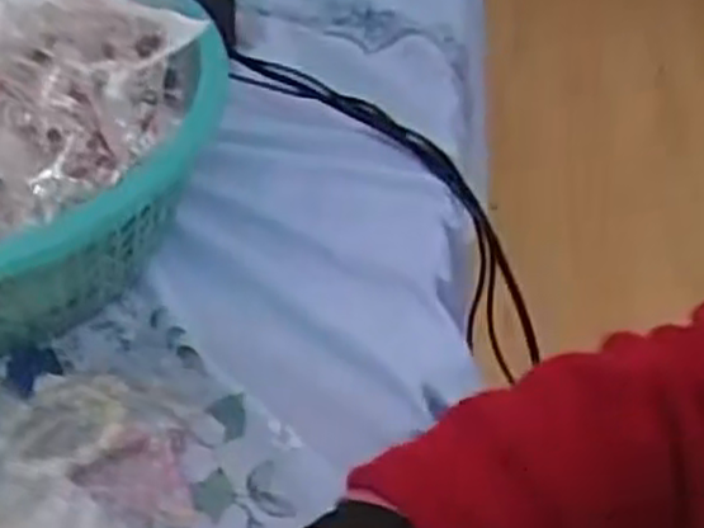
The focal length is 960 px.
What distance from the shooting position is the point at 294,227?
553 millimetres

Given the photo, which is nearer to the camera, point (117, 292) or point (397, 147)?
point (117, 292)

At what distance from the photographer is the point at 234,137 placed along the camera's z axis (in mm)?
618

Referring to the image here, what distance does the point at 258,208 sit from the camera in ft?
1.84

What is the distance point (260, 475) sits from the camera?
43.9 cm

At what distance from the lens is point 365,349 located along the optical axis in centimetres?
50.0

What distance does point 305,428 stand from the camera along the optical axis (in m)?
0.44

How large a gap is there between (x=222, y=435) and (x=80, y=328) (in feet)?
0.36

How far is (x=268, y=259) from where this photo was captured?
0.53m

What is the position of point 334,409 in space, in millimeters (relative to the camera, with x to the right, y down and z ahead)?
(-8, 69, 458)

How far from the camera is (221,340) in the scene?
19.07 inches

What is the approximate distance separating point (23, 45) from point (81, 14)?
0.144ft

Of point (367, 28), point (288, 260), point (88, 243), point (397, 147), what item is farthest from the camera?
point (367, 28)

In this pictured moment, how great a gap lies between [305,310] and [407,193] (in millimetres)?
111

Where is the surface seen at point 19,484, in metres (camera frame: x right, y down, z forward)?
(-0.149, 0.099, 0.415)

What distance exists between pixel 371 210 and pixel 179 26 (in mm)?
152

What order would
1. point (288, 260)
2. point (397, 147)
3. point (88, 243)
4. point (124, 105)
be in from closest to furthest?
point (88, 243) < point (124, 105) < point (288, 260) < point (397, 147)

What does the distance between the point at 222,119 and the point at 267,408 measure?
0.24 m

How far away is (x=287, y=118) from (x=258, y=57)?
0.06 meters

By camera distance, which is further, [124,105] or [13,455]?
[124,105]

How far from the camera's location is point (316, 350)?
1.612ft

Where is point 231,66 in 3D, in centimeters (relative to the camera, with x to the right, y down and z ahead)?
(-8.0, -13.1, 63.8)
